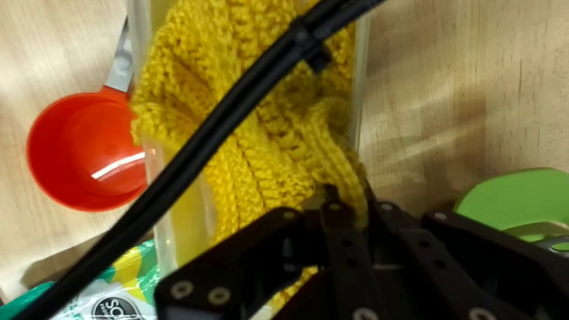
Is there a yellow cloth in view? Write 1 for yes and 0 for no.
1
